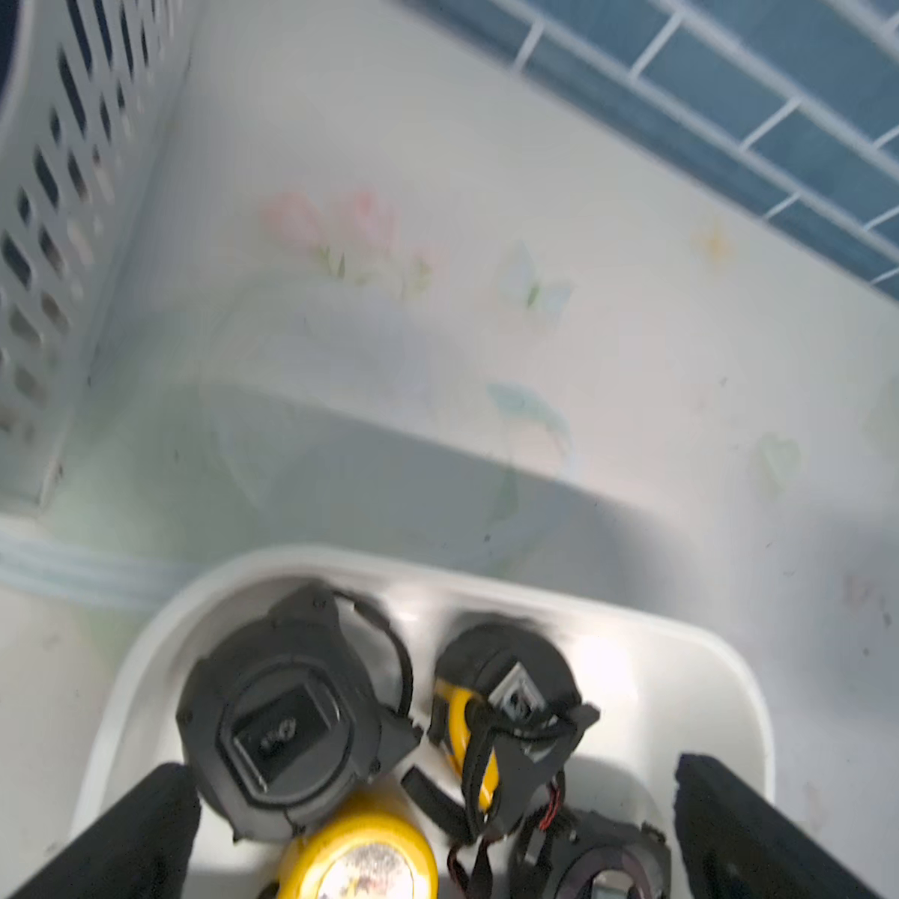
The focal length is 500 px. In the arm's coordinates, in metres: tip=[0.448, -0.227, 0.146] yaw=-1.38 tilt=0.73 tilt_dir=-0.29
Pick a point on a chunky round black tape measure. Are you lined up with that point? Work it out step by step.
Chunky round black tape measure: at (293, 726)
Spot straight below the gripper: (337, 678)
Gap right in the picture ≈ -0.014 m
Gap up in the picture ≈ -0.014 m
Picture right, in the arm's axes = (cos(yaw), sin(yaw)) = (cos(-1.38), sin(-1.38)) = (0.190, -0.982)
Picture up, in the arm's axes = (-sin(yaw), cos(yaw)) = (0.982, 0.190)
Move = gap right * picture right + gap up * picture up = -0.014 * (0.190, -0.982) + (-0.014) * (0.982, 0.190) = (-0.016, 0.011) m
Target = tip + move = (0.448, -0.227) + (-0.016, 0.011) = (0.432, -0.216) m
Length of the move = sqrt((-0.016)^2 + 0.011^2) = 0.019 m
Lined up (within 0.02 m)? 0.019 < 0.02, so yes
